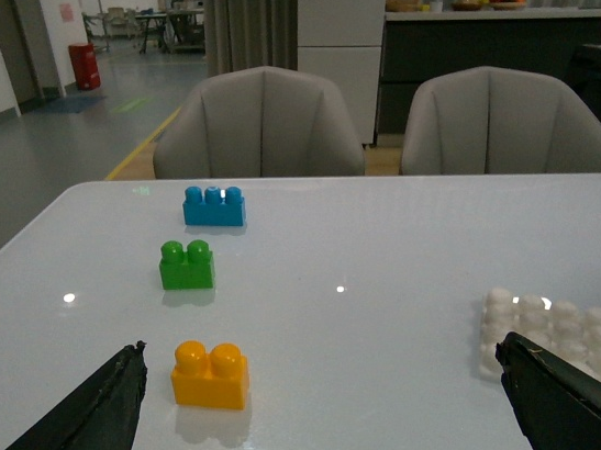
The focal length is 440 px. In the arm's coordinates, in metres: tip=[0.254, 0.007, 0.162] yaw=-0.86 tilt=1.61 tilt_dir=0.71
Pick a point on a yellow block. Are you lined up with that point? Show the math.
Yellow block: pixel (210, 375)
Where the gripper would land if lowered vertically: below the picture
Offset right in the picture ≈ -0.055 m
Offset up in the picture ≈ 0.201 m
Picture right, in the arm's axes = (cos(yaw), sin(yaw)) = (cos(-0.86), sin(-0.86)) = (0.652, -0.758)
Picture up, in the arm's axes = (-sin(yaw), cos(yaw)) = (0.758, 0.652)
Move = offset right × picture right + offset up × picture up = -0.055 × (0.652, -0.758) + 0.201 × (0.758, 0.652) = (0.116, 0.173) m
New position = tip + move = (0.254, 0.007) + (0.116, 0.173) = (0.370, 0.180) m
Distance to move = √(0.116² + 0.173²) = 0.208 m
Lined up (within 0.02 m)? 0.208 ≥ 0.02, so no
